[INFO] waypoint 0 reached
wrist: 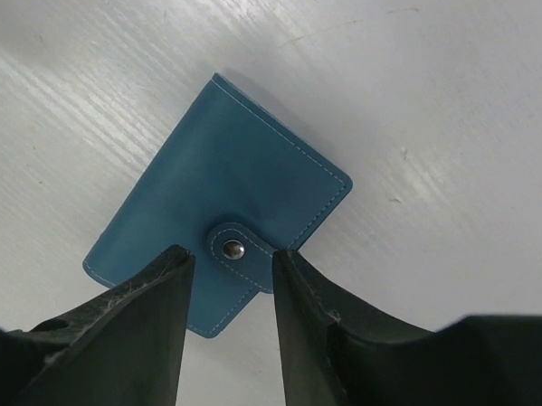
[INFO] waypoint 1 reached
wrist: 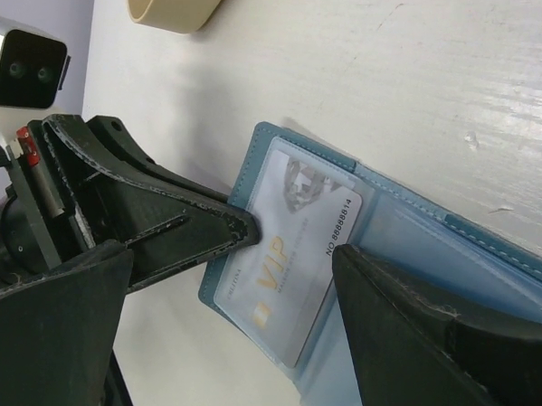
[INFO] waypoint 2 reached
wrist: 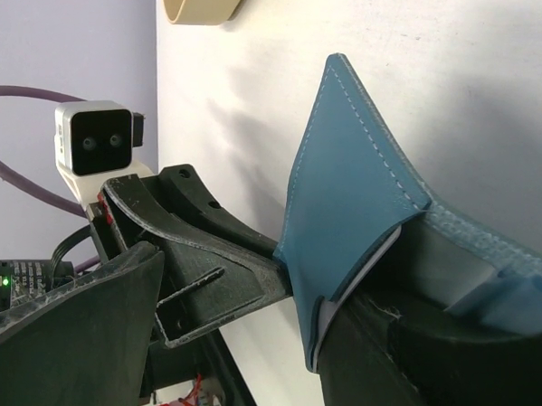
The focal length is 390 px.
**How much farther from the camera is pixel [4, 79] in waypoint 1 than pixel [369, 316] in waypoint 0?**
10.9cm

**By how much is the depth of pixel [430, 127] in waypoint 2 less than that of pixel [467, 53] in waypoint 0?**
2.3cm

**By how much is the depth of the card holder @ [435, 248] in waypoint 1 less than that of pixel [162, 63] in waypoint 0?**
2.9cm

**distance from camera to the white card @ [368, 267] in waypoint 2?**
9.0cm

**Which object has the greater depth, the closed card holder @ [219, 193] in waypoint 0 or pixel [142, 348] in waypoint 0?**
the closed card holder @ [219, 193] in waypoint 0

